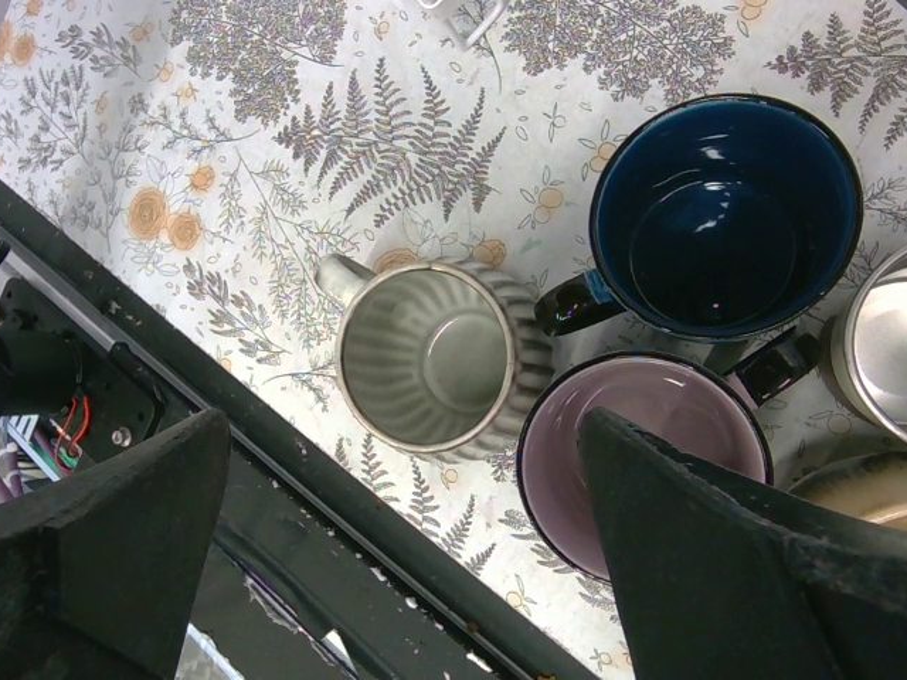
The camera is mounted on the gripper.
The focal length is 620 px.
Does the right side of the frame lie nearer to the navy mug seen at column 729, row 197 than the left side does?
yes
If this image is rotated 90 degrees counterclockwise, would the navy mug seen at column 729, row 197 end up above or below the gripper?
above
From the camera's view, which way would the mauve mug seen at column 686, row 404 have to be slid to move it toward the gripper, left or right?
left
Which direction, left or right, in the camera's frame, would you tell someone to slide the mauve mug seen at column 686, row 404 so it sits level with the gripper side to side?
left
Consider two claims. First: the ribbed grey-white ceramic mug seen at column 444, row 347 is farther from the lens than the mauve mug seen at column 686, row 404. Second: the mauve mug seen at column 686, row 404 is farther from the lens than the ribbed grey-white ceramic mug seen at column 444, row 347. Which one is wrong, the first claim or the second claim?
the second claim
